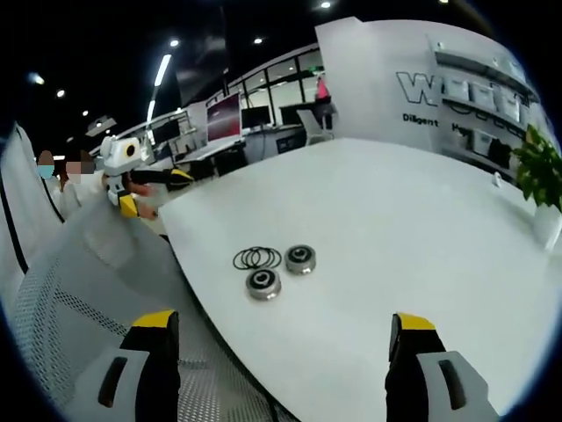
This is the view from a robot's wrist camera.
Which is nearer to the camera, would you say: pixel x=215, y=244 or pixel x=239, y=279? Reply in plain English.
Pixel x=239, y=279 is the nearer one.

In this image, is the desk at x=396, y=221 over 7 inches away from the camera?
Yes

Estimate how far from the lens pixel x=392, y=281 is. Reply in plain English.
Approximately 7.8 inches.

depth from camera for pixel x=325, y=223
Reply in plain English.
Roughly 12.9 inches from the viewpoint.

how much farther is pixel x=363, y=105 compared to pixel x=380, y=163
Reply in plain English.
50.8 inches behind.

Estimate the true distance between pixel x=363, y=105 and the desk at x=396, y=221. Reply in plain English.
~91.8 inches

